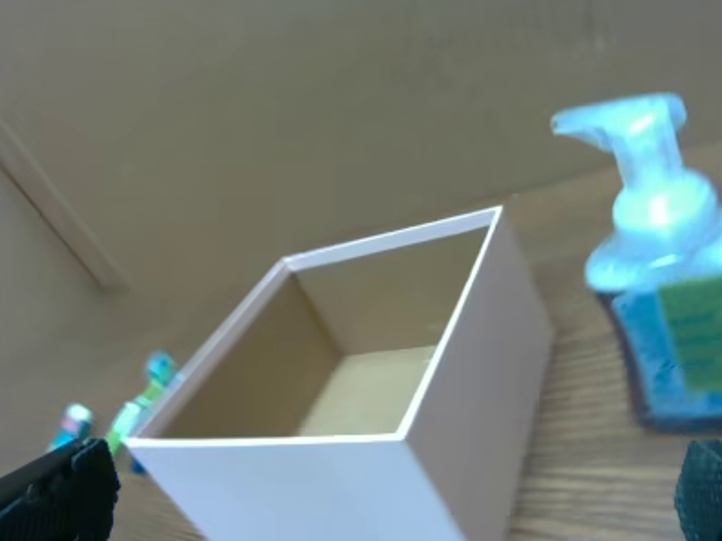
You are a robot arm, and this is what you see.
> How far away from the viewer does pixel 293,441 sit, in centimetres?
27.4
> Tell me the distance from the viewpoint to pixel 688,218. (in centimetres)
23.9
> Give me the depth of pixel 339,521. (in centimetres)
29.7
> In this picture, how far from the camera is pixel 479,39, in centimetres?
56.4
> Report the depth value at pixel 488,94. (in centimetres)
59.2
